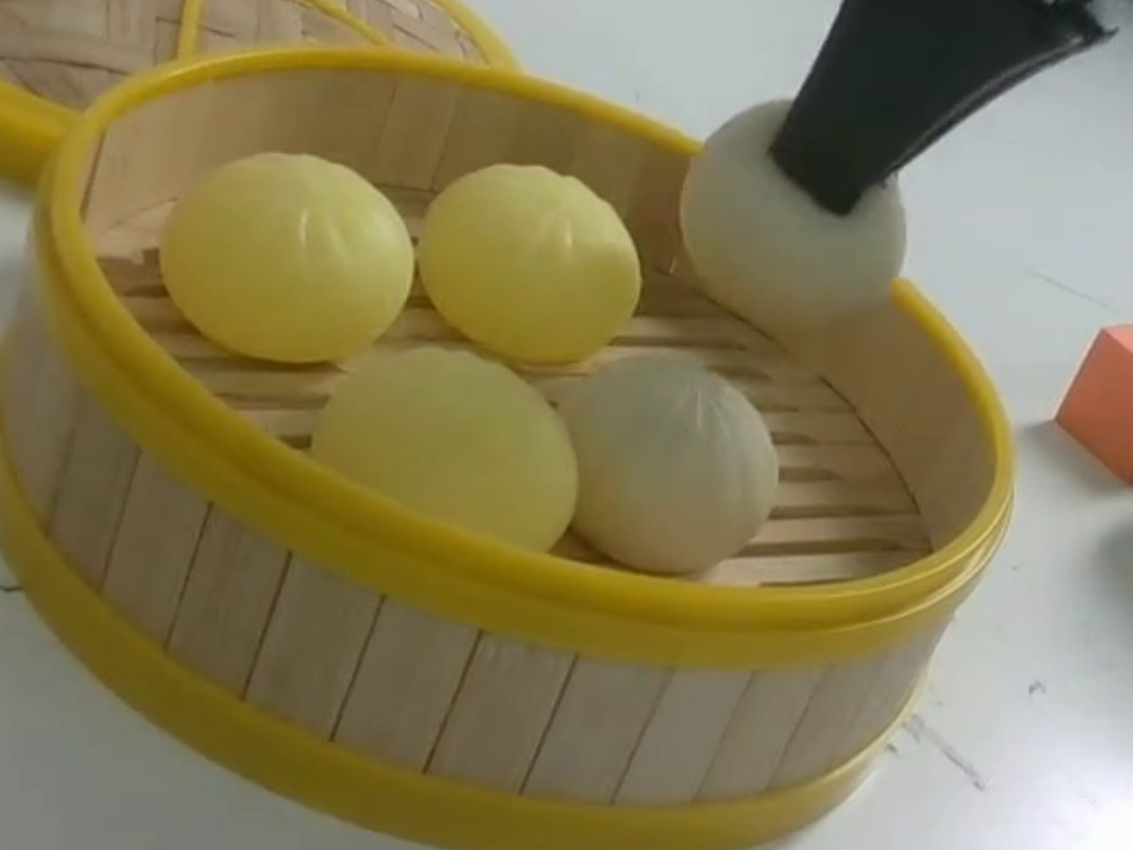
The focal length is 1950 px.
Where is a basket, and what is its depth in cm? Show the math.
Position in the image: (422, 701)
Opposite edges: (8, 326), (964, 599)
Size in pixels = √((964 − 8)² + (599 − 326)²) = 994 px
Physical size ≈ 19.9 cm
Distance from the camera = focal length × physical size ÷ size in pixels = 1950 × 19.9 ÷ 994 = 39.0 cm
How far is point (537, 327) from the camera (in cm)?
46.4
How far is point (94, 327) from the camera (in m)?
0.358
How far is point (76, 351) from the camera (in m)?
0.360
